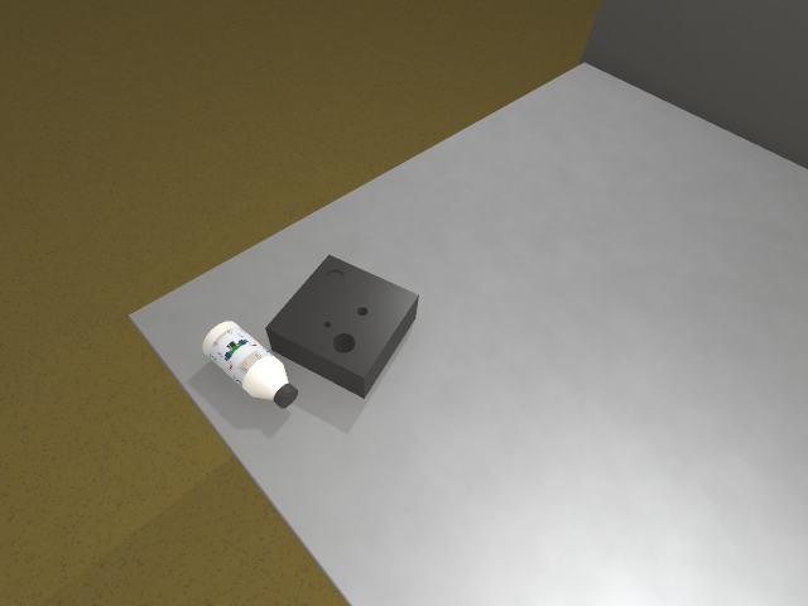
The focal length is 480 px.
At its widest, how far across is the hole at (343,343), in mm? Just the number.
30
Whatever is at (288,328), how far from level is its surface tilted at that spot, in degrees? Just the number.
0
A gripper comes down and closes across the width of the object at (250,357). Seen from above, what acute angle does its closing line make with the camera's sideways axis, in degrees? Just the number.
55
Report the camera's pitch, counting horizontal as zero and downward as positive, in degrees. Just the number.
53
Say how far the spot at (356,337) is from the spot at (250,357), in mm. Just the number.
136
